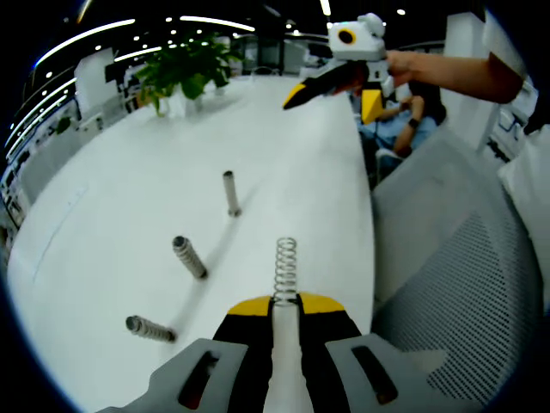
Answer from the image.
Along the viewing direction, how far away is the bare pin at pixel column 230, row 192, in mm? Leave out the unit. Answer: 192
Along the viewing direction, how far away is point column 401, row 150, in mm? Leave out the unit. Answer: 728
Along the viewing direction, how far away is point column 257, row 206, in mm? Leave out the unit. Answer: 231
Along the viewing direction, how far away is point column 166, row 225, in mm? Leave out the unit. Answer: 200
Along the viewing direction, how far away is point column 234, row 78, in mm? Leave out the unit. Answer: 1237
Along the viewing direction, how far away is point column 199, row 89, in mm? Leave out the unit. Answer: 422
